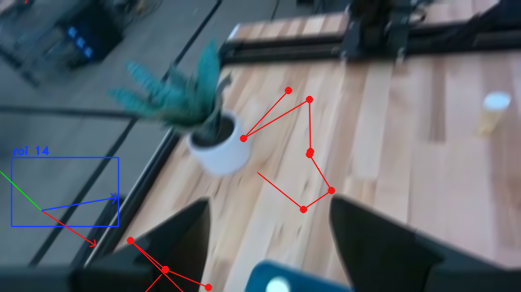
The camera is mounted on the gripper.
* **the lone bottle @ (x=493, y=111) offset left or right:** 33.8 cm right
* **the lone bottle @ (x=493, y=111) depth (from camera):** 39.1 cm
